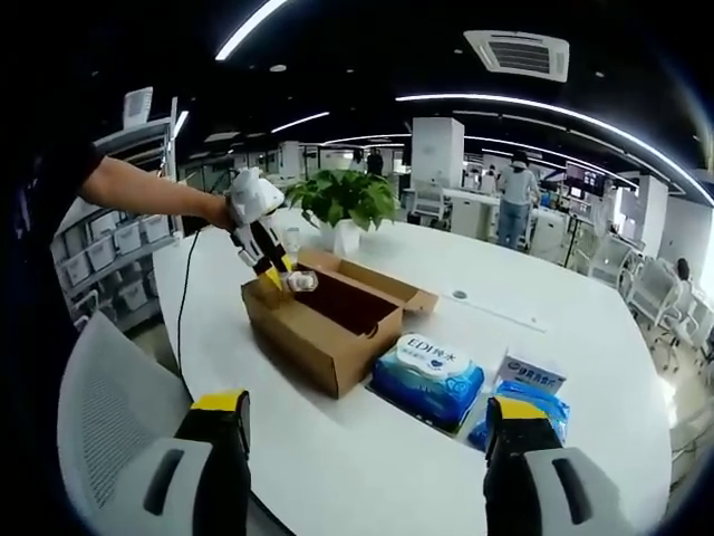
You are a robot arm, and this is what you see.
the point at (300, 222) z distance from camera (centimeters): 129.3
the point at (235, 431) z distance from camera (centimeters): 6.9
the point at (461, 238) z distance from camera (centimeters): 105.9
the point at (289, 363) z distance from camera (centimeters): 37.6
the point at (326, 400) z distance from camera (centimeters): 31.6
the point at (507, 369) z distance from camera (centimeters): 30.8
